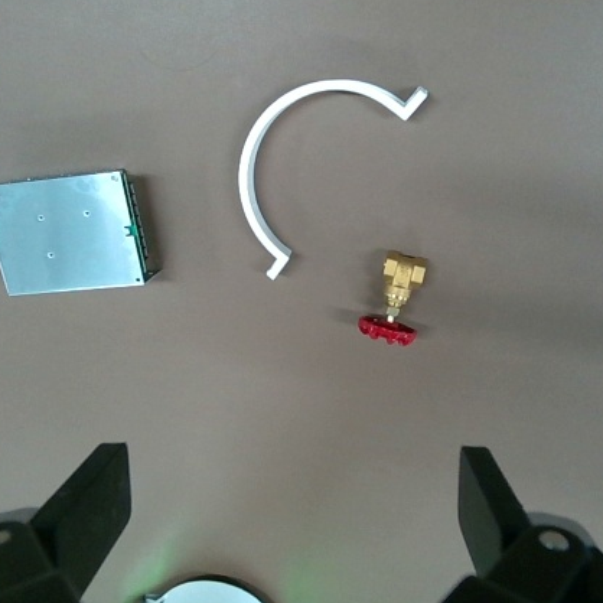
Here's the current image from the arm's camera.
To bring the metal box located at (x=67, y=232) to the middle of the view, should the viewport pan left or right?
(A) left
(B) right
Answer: A
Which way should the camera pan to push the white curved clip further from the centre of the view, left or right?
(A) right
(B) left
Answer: B
